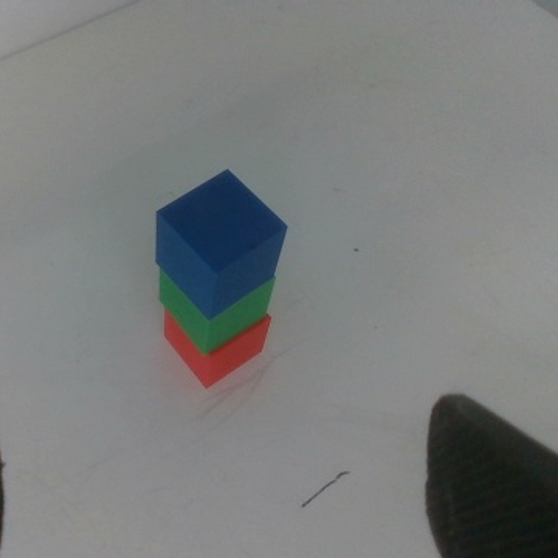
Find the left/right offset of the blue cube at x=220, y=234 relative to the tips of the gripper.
Right: 0.9 centimetres.
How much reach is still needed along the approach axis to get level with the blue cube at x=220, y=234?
Around 25.2 centimetres.
